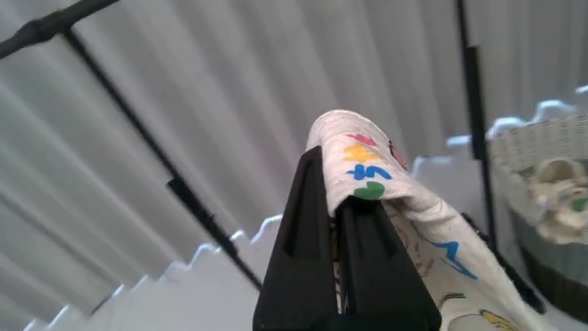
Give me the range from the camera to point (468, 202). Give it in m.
1.32 m
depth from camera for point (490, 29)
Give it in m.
1.31 m
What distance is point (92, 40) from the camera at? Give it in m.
1.14 m
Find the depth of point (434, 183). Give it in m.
1.46 m
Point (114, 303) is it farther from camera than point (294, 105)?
yes
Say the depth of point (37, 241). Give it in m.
1.53 m
